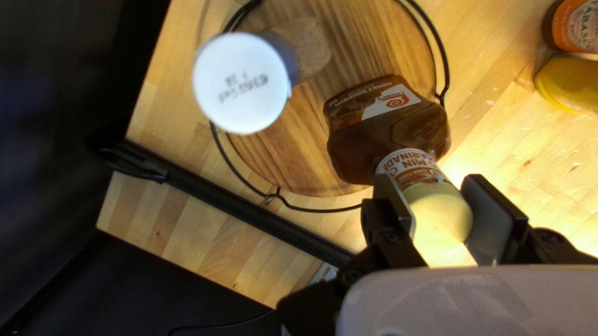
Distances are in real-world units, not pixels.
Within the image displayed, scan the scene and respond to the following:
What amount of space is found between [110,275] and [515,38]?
2.878 feet

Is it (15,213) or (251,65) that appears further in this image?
(15,213)

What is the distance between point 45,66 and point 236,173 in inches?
11.36

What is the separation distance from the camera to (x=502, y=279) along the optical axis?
7.7 centimetres

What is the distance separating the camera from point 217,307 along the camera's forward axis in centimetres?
82.6

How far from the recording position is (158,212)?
452mm

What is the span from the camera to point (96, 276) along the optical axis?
0.753 m

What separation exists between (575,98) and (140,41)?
2.123ft

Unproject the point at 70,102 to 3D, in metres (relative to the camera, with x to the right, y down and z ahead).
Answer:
(-0.348, -0.110, 0.501)

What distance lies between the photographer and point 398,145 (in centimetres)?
19.4

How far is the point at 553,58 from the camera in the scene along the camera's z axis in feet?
1.083

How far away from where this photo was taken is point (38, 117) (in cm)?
45.2

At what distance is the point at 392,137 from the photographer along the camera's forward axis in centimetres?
19.9

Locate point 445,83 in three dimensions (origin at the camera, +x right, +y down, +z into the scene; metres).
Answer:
(0.156, -0.095, 0.344)

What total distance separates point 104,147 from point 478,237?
0.394 m

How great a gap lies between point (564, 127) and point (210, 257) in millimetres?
474

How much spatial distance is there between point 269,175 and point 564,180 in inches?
13.90

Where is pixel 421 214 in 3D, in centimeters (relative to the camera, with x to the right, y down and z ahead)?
(5.4, 1.8, 14.4)

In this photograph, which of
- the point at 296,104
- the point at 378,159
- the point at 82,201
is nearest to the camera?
the point at 378,159

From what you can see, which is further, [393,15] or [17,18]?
[17,18]

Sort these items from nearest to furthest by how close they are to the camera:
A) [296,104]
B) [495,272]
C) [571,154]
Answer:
[495,272]
[296,104]
[571,154]

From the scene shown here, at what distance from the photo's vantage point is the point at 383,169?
17.6 centimetres

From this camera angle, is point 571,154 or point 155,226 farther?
point 155,226
